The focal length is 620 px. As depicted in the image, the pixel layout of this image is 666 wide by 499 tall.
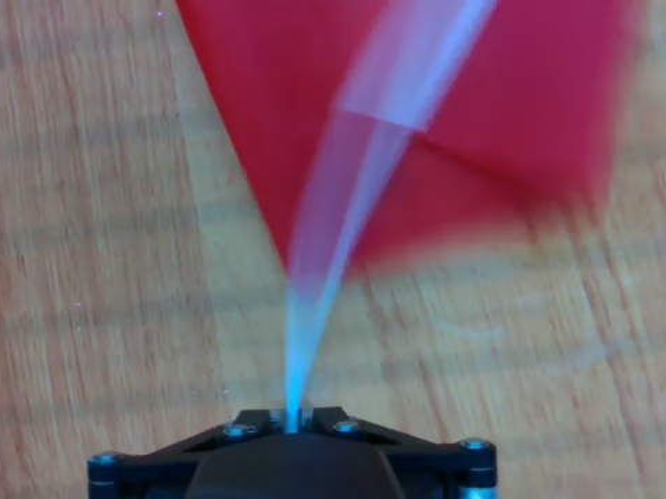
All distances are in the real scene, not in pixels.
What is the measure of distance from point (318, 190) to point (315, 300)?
0.156 feet

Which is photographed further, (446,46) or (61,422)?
(61,422)

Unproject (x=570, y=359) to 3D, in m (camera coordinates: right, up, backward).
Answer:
(0.101, -0.047, -0.272)

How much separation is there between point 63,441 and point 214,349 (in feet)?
0.275

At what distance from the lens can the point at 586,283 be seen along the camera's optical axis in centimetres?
26.9

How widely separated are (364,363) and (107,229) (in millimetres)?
128

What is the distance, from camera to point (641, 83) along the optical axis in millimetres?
261

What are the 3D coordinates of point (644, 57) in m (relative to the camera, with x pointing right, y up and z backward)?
(0.124, 0.077, -0.260)

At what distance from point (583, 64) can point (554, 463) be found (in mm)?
167

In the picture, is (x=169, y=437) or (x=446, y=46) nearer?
(x=446, y=46)

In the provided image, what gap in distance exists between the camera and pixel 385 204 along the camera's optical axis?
0.877 ft

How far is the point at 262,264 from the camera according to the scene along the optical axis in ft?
0.890

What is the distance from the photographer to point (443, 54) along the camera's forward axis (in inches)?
10.21

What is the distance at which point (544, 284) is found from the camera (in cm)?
26.9

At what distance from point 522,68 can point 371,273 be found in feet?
0.336

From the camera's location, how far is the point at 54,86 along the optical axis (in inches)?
10.50

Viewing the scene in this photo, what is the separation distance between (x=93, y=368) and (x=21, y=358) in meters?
0.034

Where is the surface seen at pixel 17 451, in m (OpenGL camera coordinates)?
(-0.147, -0.094, -0.283)

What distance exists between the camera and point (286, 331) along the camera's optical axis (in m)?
0.274

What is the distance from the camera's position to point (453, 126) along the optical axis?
10.32 inches
